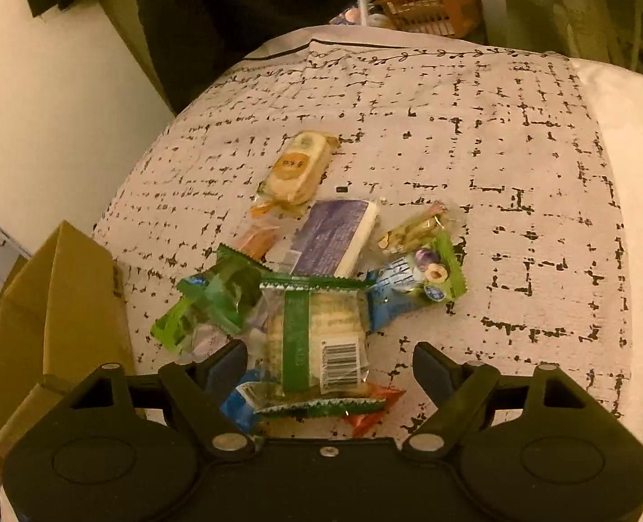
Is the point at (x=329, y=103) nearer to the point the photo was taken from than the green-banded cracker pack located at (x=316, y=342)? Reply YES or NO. NO.
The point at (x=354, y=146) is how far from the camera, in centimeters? About 28.3 cm from the camera.
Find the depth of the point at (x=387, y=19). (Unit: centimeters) 43.9 cm from the camera.
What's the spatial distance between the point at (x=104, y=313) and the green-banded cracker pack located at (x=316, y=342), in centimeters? Somewhere around 21.5 cm.
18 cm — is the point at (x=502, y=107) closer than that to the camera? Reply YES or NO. NO.
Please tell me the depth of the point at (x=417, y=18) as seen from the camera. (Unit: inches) Roughly 14.1 in.
